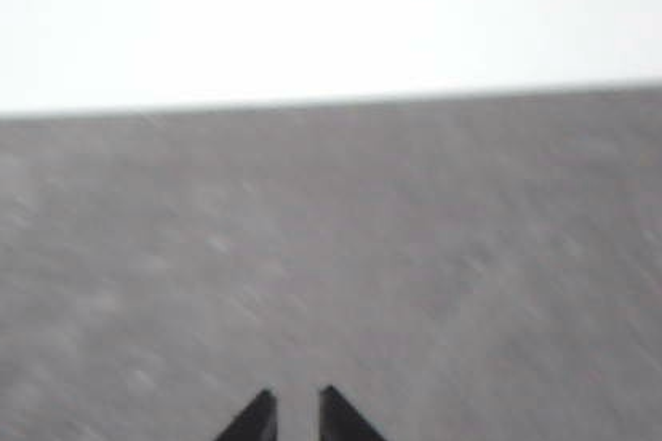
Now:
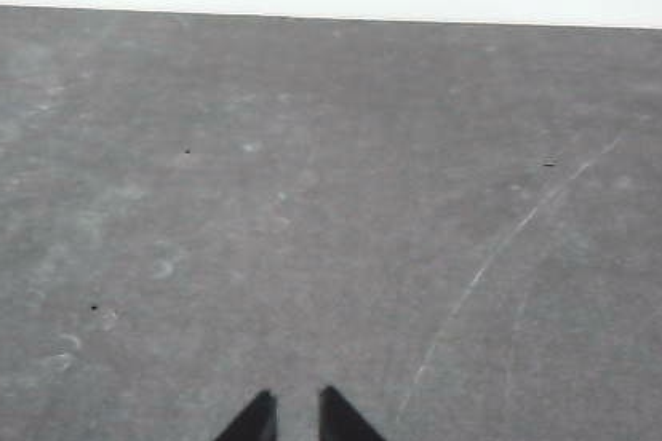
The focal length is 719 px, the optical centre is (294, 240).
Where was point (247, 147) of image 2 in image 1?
[216, 244]
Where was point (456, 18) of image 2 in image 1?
[408, 95]
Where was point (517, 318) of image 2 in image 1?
[479, 395]
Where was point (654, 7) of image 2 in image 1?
[593, 69]
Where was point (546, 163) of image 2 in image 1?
[499, 234]
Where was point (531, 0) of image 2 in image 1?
[477, 73]
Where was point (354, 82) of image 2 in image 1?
[315, 167]
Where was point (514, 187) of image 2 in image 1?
[469, 261]
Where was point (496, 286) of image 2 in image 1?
[458, 364]
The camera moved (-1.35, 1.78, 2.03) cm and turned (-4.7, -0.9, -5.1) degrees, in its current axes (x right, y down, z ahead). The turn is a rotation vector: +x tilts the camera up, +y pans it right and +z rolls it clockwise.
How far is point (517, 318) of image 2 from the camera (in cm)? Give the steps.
Same point in image 1: (479, 395)
Lens distortion: small
With the camera's turn undone = (479, 395) rotated by (4.7, 0.9, 5.1) degrees = (476, 351)
Parallax in x = 476 - 517 = -41 px
Pixels from centre = 476 - 294 = 182 px
Depth = (focal length × move right - pixels from centre × move ahead) / parallax = (719 × (-1.35) - 182 × 2.03) / (-41) = (-970.65 - 369.46) / (-41) = -1340.11 / (-41) = 32.7 cm
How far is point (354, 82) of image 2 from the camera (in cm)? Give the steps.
Same point in image 1: (315, 167)
Lens distortion: small
With the camera's turn undone = (315, 167) rotated by (4.7, 0.9, 5.1) degrees = (336, 109)
Parallax in y = 109 - 82 = 27 px
Pixels from centre = 109 - 240 = -131 px
Depth = (focal length × move down - pixels from centre × move ahead) / parallax = (719 × 1.78 - (-131) × 2.03) / 27 = (1279.82 - (-265.93)) / 27 = 1545.75 / 27 = 57.2 cm
